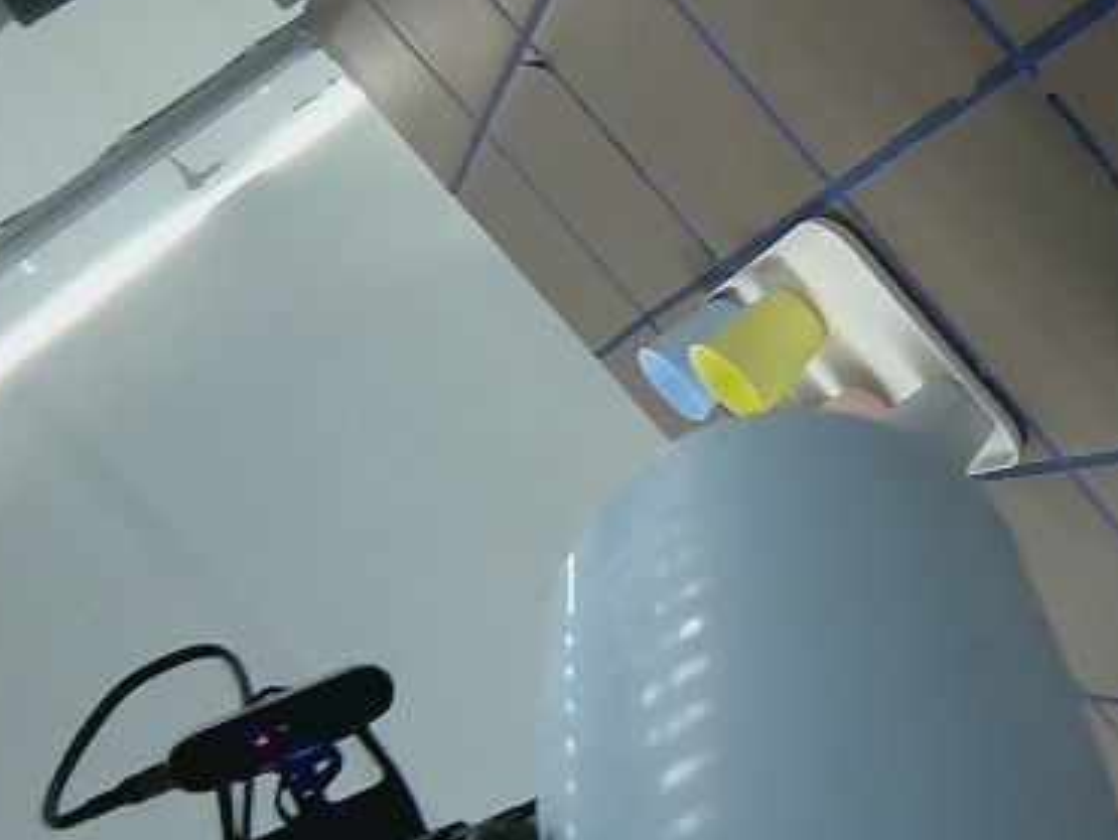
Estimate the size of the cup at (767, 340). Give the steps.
Physical span ≈ 9.9 cm
Opposite edges: (714, 394), (806, 302)
Span in pixels = √((806 − 714)² + (394 − 302)²) = 130 px
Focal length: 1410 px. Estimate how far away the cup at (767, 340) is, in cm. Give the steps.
Distance = focal length × physical span ÷ span in pixels = 1410 × 9.9 ÷ 130 = 107.4 cm
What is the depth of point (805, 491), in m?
0.159
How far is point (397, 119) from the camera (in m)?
1.528
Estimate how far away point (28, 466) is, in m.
2.489
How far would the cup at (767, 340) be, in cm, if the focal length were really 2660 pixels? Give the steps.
Distance = focal length × physical span ÷ span in pixels = 2660 × 9.9 ÷ 130 = 202.6 cm
